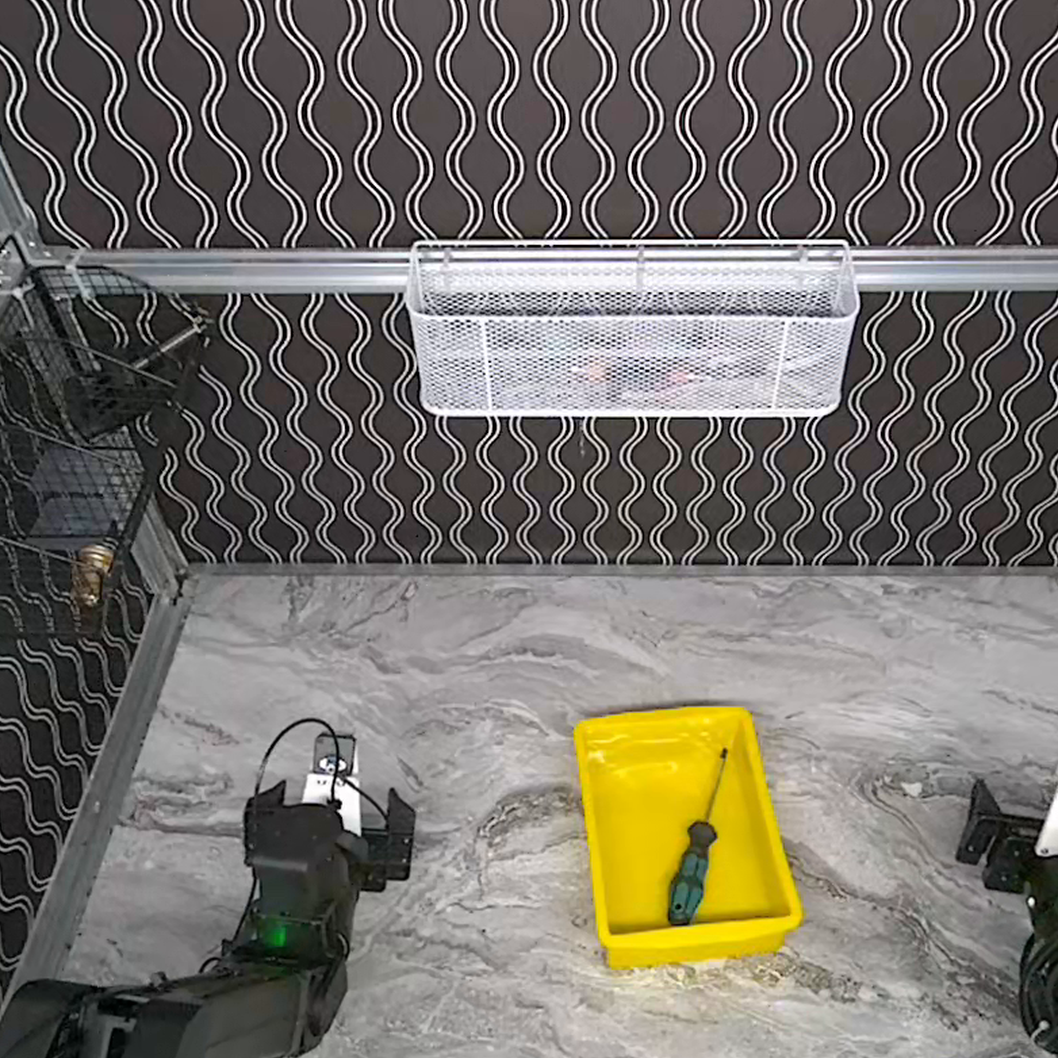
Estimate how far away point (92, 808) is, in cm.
107.8
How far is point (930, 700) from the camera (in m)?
1.119
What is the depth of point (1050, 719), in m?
1.109
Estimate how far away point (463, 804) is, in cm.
102.8
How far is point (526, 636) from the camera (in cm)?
116.2
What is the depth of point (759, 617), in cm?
118.9
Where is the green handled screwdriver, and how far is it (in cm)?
(687, 892), 92.7 cm
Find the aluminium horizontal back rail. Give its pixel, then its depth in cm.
(46, 269), 92.7 cm
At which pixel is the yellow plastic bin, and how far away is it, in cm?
(647, 781), 104.1 cm
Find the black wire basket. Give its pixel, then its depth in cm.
(31, 479), 93.0 cm
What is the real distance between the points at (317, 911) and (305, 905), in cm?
1.0
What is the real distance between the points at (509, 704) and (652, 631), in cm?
19.4
